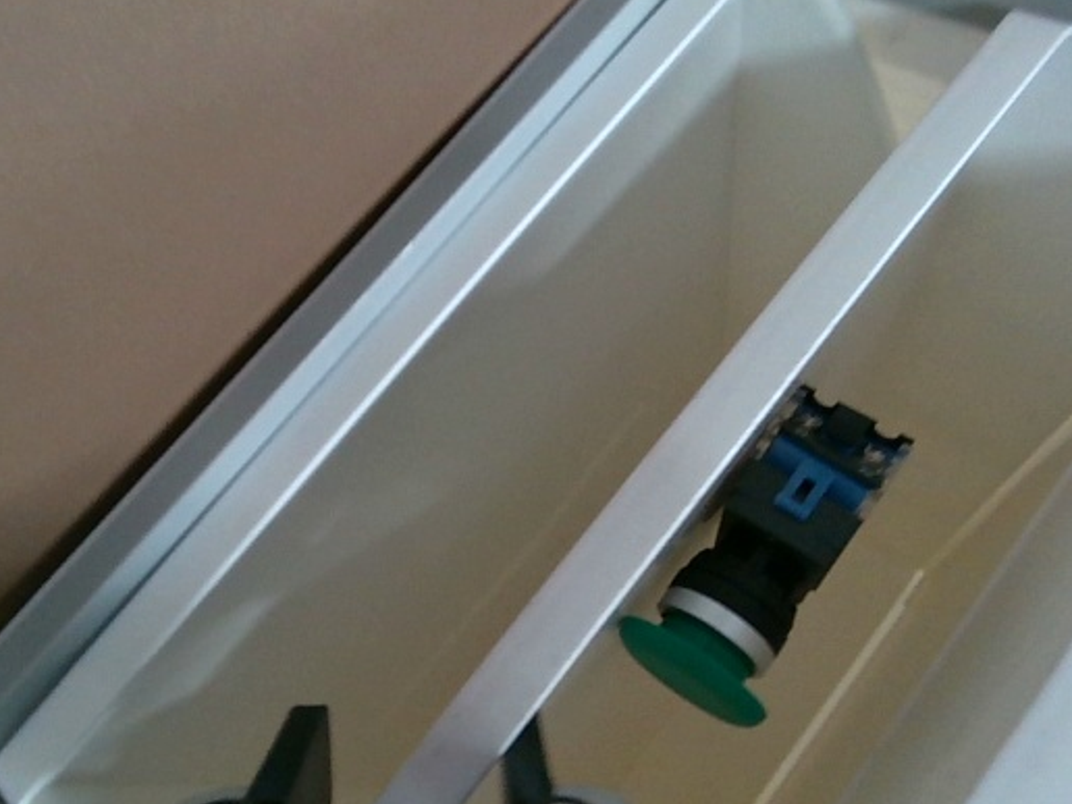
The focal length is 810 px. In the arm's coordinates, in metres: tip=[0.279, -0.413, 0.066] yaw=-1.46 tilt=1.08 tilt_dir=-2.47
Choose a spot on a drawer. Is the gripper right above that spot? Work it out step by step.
Drawer: at (790, 356)
Where the gripper would land: (273, 609)
Gap right in the image ≈ 0.095 m
Gap up in the image ≈ 0.054 m
Image right, in the arm's axes = (cos(yaw), sin(yaw)) = (cos(-1.46), sin(-1.46)) = (0.111, -0.994)
Image up, in the arm's axes = (-sin(yaw), cos(yaw)) = (0.994, 0.111)
Move = gap right * image right + gap up * image up = 0.095 * (0.111, -0.994) + 0.054 * (0.994, 0.111) = (0.064, -0.088) m
New position = tip + move = (0.279, -0.413) + (0.064, -0.088) = (0.343, -0.501) m
Length of the move = sqrt(0.064^2 + (-0.088)^2) = 0.109 m
Lined up (within 0.02 m)? 0.109 >= 0.02, so no
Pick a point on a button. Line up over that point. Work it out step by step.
Button: at (759, 586)
Where the gripper would land: (273, 609)
Gap right in the image ≈ 0.075 m
Gap up in the image ≈ 0.011 m
Image right, in the arm's axes = (cos(yaw), sin(yaw)) = (cos(-1.46), sin(-1.46)) = (0.111, -0.994)
Image up, in the arm's axes = (-sin(yaw), cos(yaw)) = (0.994, 0.111)
Move = gap right * image right + gap up * image up = 0.075 * (0.111, -0.994) + 0.011 * (0.994, 0.111) = (0.019, -0.073) m
New position = tip + move = (0.279, -0.413) + (0.019, -0.073) = (0.298, -0.486) m
Length of the move = sqrt(0.019^2 + (-0.073)^2) = 0.075 m
Lined up before moving (within 0.02 m)? 0.075 >= 0.02, so no
